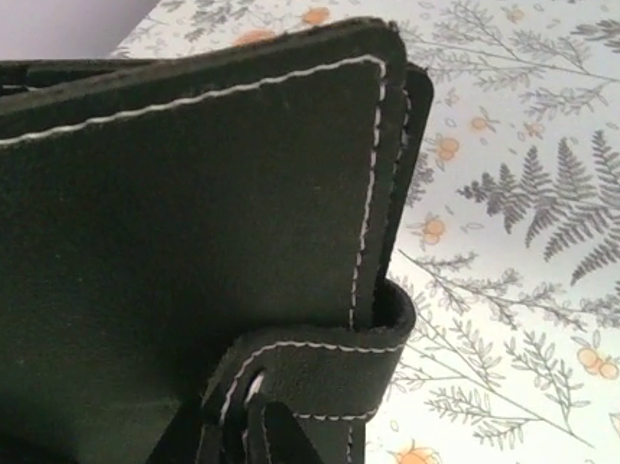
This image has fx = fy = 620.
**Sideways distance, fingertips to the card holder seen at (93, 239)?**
My estimate is 1.7cm left.

